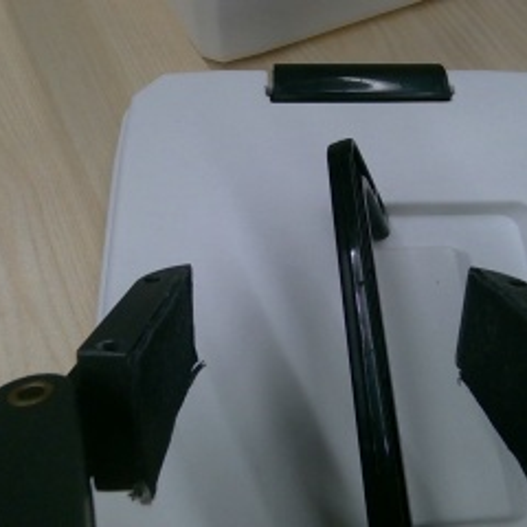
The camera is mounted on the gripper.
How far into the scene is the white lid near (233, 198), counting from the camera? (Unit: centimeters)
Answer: 16.0
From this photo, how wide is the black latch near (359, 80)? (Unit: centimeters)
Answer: 1.5
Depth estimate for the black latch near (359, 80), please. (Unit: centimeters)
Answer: 17.7
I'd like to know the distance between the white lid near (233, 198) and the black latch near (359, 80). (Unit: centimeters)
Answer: 6.7
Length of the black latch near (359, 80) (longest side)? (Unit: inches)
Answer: 2.7
